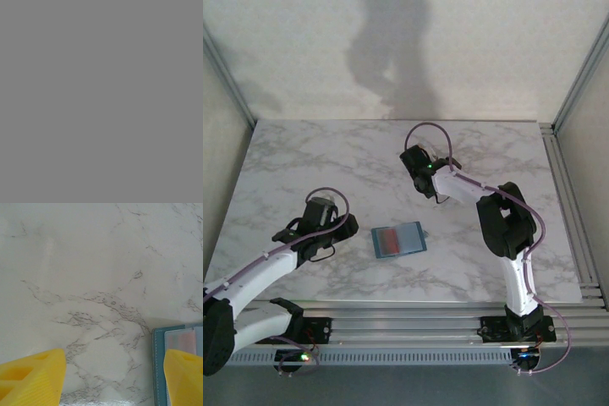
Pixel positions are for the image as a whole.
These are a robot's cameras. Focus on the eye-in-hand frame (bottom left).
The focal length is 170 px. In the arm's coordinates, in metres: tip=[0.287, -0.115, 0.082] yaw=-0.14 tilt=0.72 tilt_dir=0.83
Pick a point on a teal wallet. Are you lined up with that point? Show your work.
Teal wallet: at (198, 342)
Where the gripper would land, going straight down: (81, 340)
Gap right in the picture ≈ 0.142 m
Gap up in the picture ≈ -0.008 m
Picture right, in the arm's axes = (cos(yaw), sin(yaw)) = (cos(-0.14), sin(-0.14)) = (0.990, -0.140)
Picture up, in the arm's axes = (-sin(yaw), cos(yaw)) = (0.140, 0.990)
Move = gap right * picture right + gap up * picture up = 0.142 * (0.990, -0.140) + (-0.008) * (0.140, 0.990) = (0.139, -0.028) m
New position = tip + move = (0.287, -0.115) + (0.139, -0.028) = (0.426, -0.143) m
Distance to move = sqrt(0.139^2 + (-0.028)^2) = 0.142 m
Lined up (within 0.02 m)? 0.142 >= 0.02, so no
